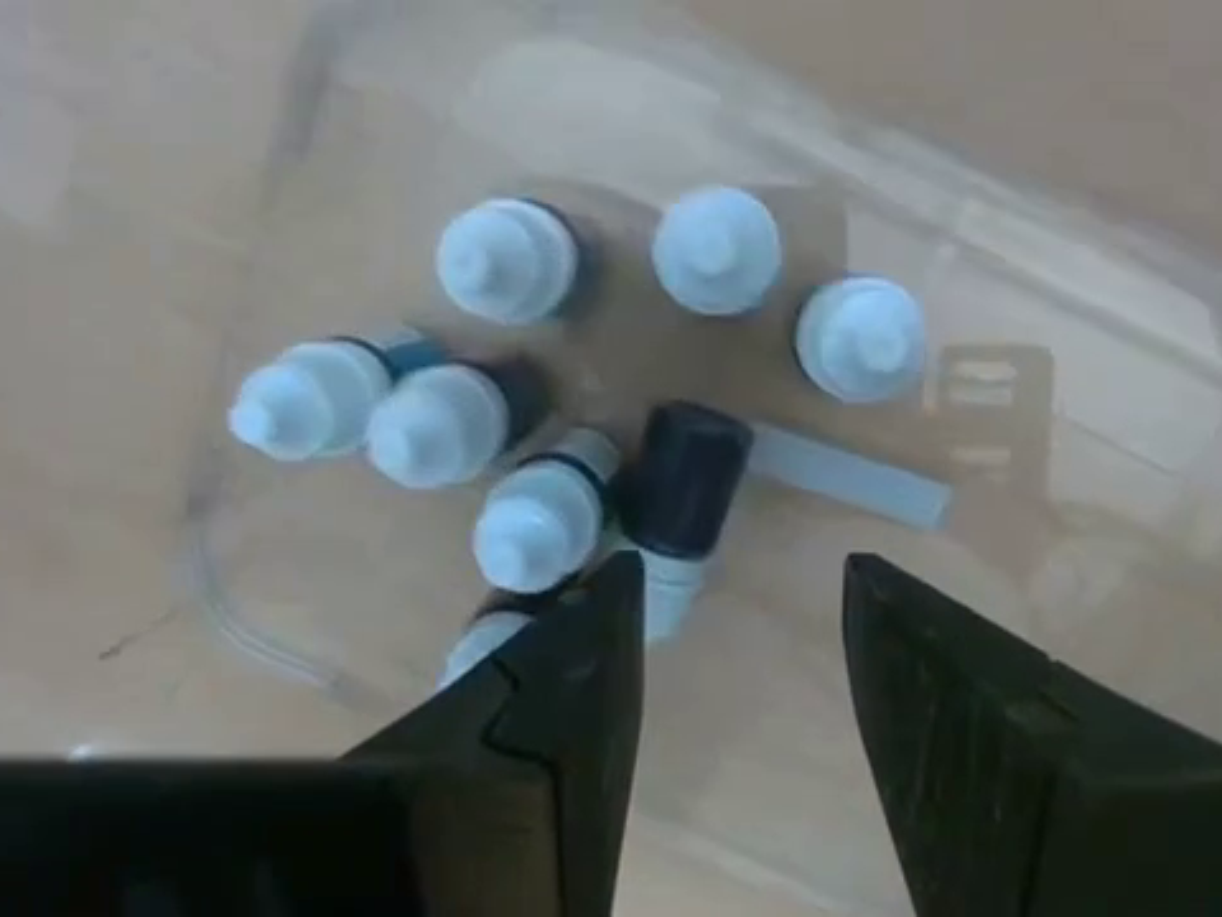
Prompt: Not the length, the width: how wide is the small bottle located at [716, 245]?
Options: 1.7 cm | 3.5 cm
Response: 1.7 cm

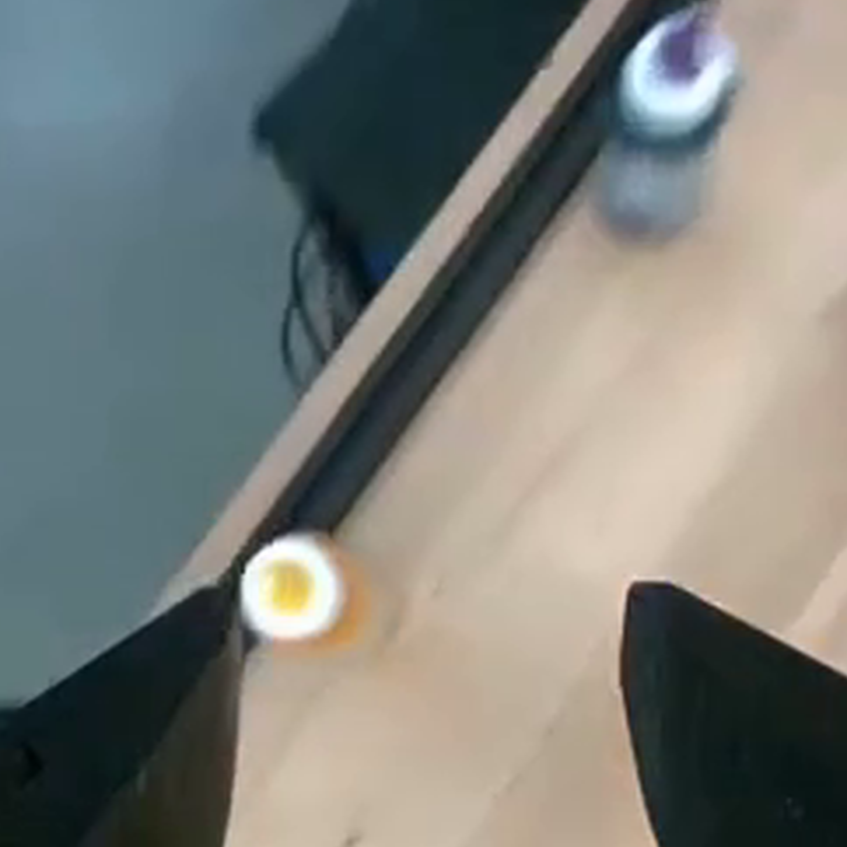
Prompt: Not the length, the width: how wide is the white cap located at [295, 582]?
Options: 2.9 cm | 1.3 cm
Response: 2.9 cm

